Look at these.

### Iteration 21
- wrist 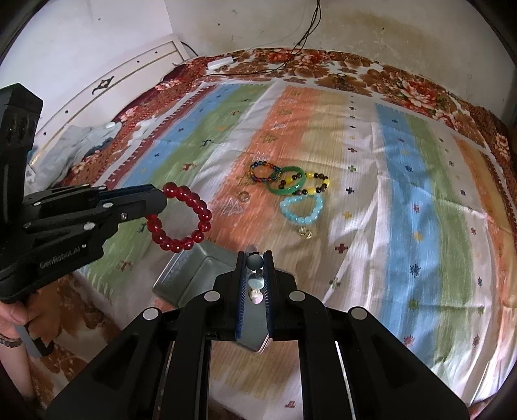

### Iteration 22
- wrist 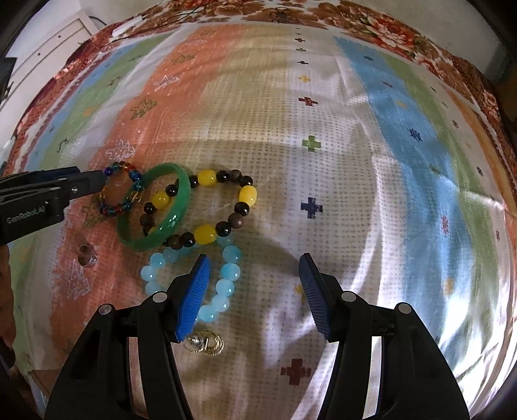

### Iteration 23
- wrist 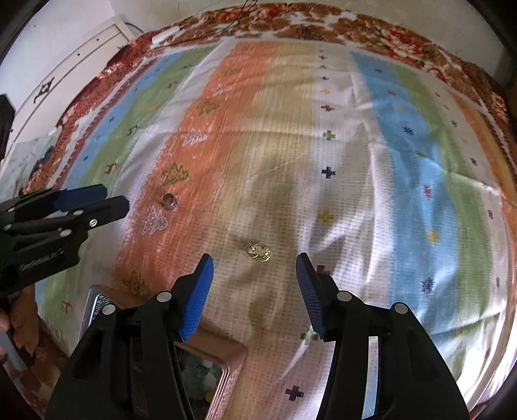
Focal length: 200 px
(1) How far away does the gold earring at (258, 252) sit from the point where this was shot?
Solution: approximately 19 centimetres
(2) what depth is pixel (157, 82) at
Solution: approximately 37 centimetres
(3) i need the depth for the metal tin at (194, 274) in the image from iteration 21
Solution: approximately 26 centimetres
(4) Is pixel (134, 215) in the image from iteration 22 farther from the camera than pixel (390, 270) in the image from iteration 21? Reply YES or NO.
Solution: NO
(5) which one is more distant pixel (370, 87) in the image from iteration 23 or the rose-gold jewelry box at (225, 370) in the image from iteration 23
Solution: pixel (370, 87) in the image from iteration 23
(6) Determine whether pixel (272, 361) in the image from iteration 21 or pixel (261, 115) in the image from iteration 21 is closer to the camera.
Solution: pixel (272, 361) in the image from iteration 21
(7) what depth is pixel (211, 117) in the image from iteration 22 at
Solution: approximately 17 centimetres
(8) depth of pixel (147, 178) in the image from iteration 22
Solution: approximately 15 centimetres
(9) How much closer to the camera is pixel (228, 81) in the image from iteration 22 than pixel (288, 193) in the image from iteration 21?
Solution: 14 centimetres
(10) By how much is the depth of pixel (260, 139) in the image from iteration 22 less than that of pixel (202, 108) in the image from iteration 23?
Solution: 14 centimetres
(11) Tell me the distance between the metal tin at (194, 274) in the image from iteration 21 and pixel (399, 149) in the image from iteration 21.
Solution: approximately 51 centimetres
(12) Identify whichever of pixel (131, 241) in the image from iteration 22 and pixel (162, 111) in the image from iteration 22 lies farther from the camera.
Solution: pixel (162, 111) in the image from iteration 22
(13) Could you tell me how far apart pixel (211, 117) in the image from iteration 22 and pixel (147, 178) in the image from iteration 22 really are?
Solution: approximately 8 centimetres
